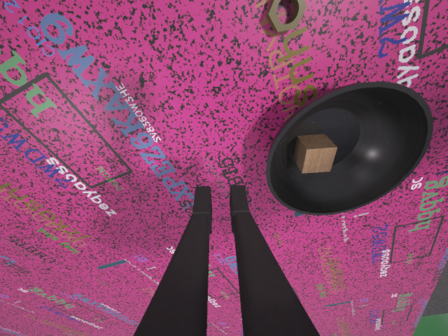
I'm checking: the nut at x=293, y=20 further than 60 millimetres from the camera? Answer yes or no.
Answer:
yes
farther from camera: the block at x=314, y=153 or pixel x=86, y=190?
Answer:
Between the block at x=314, y=153 and pixel x=86, y=190, the more distant from the lens is pixel x=86, y=190.
Estimate depth: the bowl at x=365, y=144. Answer in millimeters. A rough figure will do.
Answer:
From the viewpoint of this photo, the bowl at x=365, y=144 is 168 millimetres away.
In this picture, how far from the camera is pixel x=86, y=239 in millimeters? A rough figure will do.
Answer:
Pixel x=86, y=239 sits 255 millimetres from the camera.
Pixel x=127, y=131: less than 100 millimetres from camera? Answer yes or no.
Answer:
no
What is the true 3D distance from the bowl at x=365, y=144 to the block at x=314, y=153 in millimeters? A rough figure will do.
Answer:
The estimated distance from the block at x=314, y=153 to the bowl at x=365, y=144 is 56 millimetres.
Find the distance between pixel x=423, y=179 and the camera. Answer in millimeters. A rough figure will do.
Answer:
Pixel x=423, y=179 appears at a camera distance of 202 millimetres.
